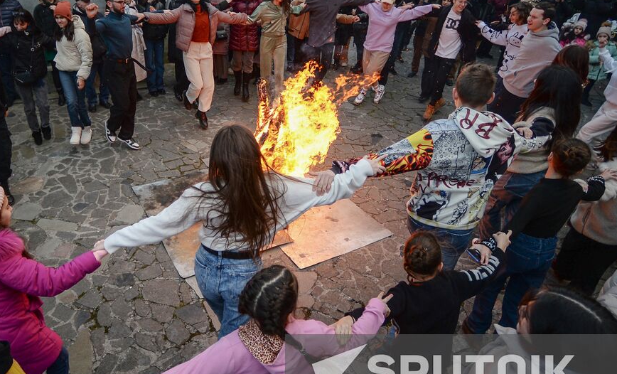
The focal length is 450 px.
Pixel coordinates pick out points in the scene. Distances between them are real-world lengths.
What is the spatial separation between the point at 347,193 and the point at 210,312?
2.12 meters

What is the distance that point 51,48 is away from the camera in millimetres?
7523

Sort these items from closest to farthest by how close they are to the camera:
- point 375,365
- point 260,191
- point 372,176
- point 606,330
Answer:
point 606,330 → point 260,191 → point 372,176 → point 375,365

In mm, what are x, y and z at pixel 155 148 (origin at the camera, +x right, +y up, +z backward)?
(-2713, 668, -7602)

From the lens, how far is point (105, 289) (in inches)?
185

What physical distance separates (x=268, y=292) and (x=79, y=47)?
6.54m

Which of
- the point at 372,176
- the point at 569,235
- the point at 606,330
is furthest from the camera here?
the point at 569,235

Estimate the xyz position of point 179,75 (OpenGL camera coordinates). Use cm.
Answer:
(-288, 248, -961)

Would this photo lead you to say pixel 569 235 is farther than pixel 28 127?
No

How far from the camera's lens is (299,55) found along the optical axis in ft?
34.5

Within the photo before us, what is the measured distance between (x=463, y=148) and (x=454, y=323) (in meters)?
1.30

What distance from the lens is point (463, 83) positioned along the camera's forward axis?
3737 millimetres

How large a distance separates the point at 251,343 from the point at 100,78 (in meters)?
8.60

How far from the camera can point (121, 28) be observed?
691 cm

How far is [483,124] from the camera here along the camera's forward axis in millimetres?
3663

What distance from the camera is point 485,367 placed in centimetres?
252

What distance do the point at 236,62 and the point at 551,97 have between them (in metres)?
6.74

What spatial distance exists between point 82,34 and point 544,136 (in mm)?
6674

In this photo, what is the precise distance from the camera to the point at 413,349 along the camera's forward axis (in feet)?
11.1

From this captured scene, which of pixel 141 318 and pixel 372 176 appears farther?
pixel 141 318

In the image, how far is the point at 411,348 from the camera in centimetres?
338

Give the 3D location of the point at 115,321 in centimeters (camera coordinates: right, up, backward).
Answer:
(-196, -136, -434)
